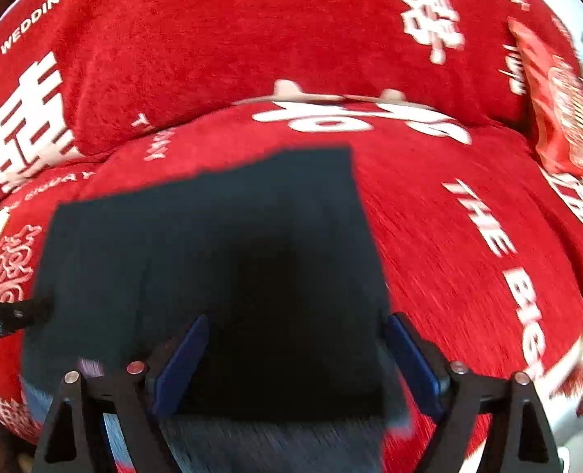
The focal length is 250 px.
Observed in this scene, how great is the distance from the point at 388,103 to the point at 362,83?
0.071 metres

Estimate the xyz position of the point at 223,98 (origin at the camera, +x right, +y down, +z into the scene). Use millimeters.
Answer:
(-110, -226, 355)

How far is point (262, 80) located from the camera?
34.0 centimetres

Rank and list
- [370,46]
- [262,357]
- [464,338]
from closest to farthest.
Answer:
[262,357]
[464,338]
[370,46]

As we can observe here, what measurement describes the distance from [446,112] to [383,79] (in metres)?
0.162

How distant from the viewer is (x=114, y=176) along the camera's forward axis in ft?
0.987

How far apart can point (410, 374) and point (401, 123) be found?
15.39 inches

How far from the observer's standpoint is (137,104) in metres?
0.323

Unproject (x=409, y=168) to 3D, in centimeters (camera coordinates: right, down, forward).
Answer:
(13.6, -8.0, 26.3)

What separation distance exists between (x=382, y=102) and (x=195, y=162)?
0.345m

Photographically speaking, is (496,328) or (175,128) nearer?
(496,328)

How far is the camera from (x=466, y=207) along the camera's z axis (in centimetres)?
22.2

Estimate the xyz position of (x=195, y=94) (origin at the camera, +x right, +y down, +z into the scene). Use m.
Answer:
(-0.155, -0.230, 0.337)

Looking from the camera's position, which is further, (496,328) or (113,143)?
(113,143)

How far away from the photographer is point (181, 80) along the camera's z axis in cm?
31.1

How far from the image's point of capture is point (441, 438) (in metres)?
0.040

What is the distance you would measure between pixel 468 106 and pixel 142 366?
611 millimetres

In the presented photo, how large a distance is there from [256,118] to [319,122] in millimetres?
98

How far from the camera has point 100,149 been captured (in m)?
0.376

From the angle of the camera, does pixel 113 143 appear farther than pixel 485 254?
Yes

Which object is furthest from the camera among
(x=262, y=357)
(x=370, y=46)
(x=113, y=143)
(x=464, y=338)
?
(x=113, y=143)

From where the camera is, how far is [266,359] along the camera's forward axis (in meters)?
0.116

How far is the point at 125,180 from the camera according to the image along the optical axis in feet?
0.933
